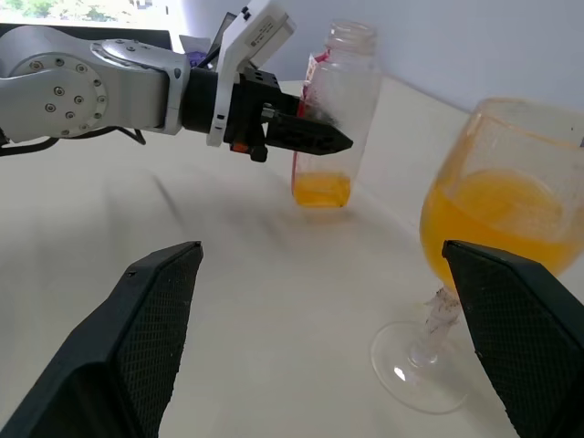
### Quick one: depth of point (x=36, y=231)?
Close to 30.6 cm.

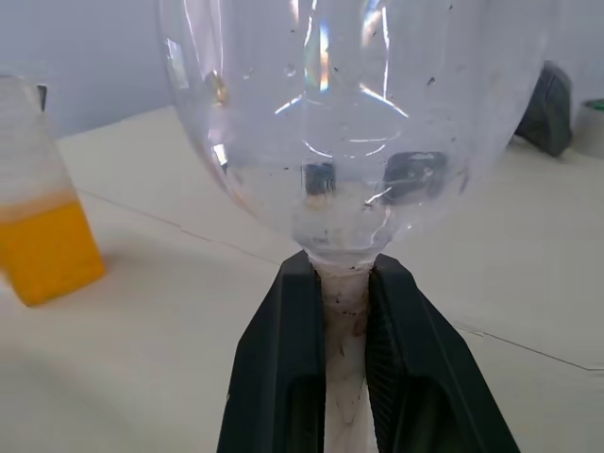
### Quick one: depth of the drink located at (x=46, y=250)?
Close to 23.8 cm.

